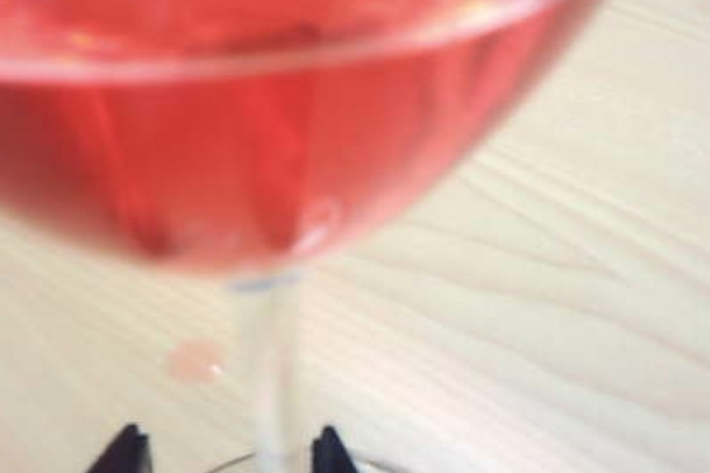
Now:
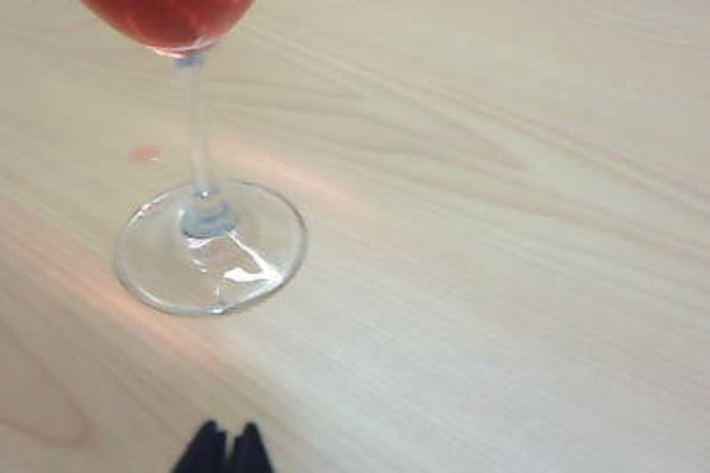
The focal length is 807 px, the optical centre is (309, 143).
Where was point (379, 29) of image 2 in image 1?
[627, 136]
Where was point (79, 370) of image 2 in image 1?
out of view
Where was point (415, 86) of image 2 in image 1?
out of view
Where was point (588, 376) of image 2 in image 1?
out of view
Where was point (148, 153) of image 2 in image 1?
[201, 360]
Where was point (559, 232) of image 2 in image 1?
out of view
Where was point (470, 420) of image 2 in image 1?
out of view
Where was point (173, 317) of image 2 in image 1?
out of view
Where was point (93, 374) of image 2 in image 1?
out of view
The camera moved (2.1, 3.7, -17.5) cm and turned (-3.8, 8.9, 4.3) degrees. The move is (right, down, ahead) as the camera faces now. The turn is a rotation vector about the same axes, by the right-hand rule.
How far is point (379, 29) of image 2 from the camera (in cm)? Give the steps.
Match in image 1: (627, 136)
Lens distortion: small
With the camera's turn undone = (627, 136) rotated by (3.8, -8.9, -4.3) degrees = (487, 66)
Shift in x = 487 − 379 = 108 px
Pixels from centre = 487 − 309 = 178 px
Depth = (focal length × move right − pixels from centre × move ahead) ÷ shift = (807 × 2.1 − 178 × (-17.5)) ÷ 108 = (1694.7 − (-3115)) ÷ 108 = 4809.7 ÷ 108 = 44.5 cm
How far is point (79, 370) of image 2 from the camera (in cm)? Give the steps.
Match in image 1: out of view, so can't triangulate
Depth ≈ 27.2 cm
